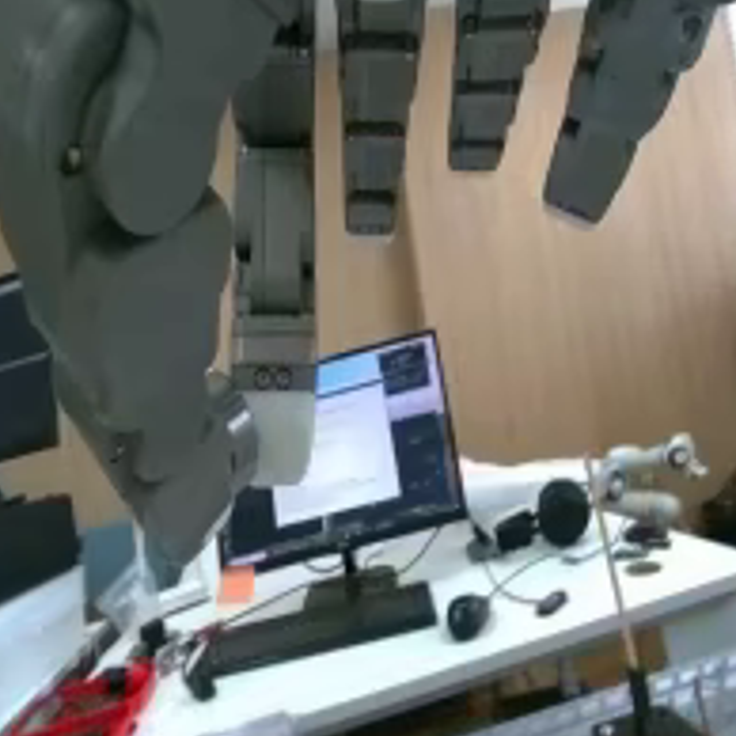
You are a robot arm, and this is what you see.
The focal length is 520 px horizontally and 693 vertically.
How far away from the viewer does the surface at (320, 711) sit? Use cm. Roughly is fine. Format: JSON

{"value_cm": 72}

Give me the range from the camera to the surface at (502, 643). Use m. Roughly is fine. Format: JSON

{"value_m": 0.78}

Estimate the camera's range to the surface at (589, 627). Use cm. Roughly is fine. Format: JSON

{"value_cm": 78}

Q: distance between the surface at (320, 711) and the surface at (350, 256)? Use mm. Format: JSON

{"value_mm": 2276}

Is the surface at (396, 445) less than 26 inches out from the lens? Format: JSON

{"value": false}

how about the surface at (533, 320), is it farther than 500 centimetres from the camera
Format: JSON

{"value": false}

